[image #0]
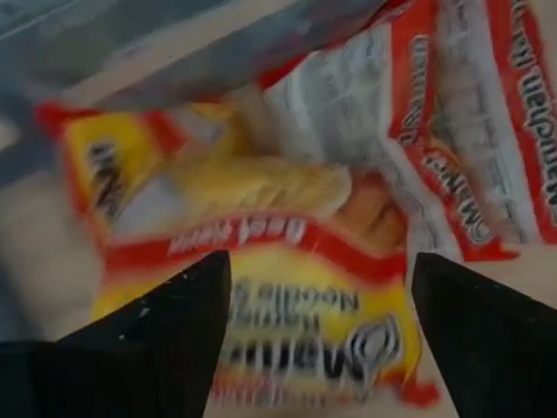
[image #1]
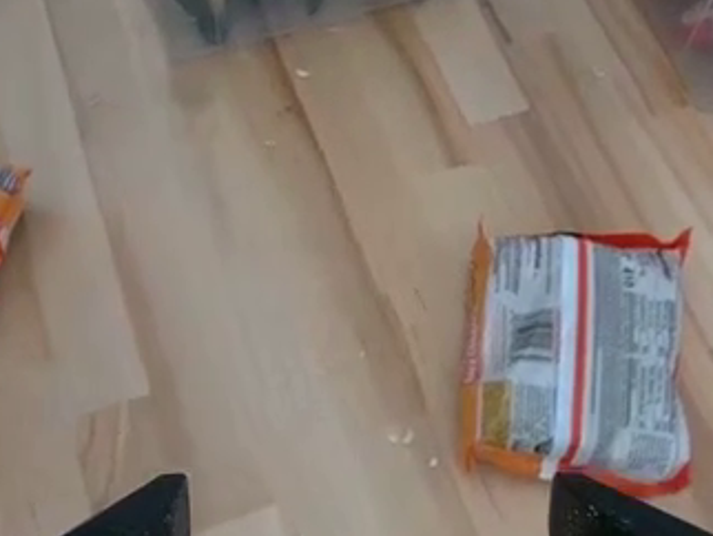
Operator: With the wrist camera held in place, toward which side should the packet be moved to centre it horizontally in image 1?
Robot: left
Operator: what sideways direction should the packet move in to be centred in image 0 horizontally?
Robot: left
